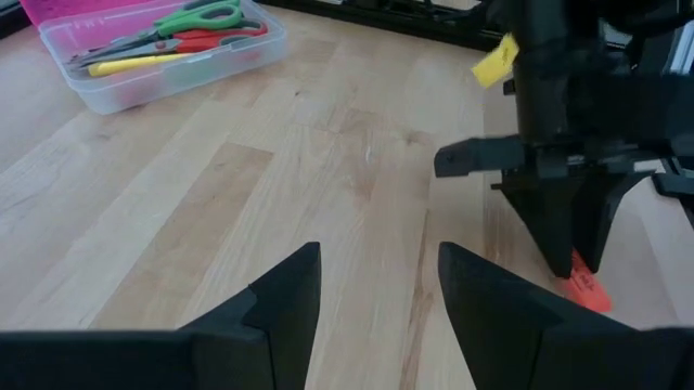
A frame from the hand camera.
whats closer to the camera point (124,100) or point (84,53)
Point (124,100).
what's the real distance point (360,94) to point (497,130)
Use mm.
150 mm.
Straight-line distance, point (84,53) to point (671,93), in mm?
495 mm.
